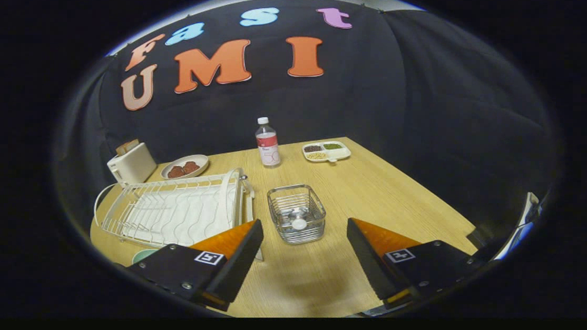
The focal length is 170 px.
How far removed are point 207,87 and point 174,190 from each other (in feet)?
1.61

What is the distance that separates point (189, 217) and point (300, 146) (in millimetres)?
521

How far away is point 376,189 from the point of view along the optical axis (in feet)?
1.29

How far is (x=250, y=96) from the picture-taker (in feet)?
2.11

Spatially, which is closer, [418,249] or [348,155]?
[418,249]

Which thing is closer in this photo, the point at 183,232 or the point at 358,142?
the point at 183,232

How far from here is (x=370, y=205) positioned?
345 millimetres

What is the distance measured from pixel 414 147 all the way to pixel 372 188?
590 mm

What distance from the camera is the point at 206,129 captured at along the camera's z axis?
680 mm

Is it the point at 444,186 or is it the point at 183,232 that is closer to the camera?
the point at 183,232

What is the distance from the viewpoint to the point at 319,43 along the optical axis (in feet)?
1.84

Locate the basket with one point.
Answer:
(296, 213)

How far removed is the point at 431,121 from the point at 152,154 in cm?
140.6

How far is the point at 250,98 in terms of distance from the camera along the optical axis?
0.65 m

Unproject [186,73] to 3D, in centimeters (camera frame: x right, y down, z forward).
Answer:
(-47.1, -45.5, 54.2)

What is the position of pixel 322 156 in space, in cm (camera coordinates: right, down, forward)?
(9.8, -3.5, 57.5)

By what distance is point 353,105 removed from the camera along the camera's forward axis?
71.5 cm

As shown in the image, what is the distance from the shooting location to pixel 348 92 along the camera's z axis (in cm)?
68.6
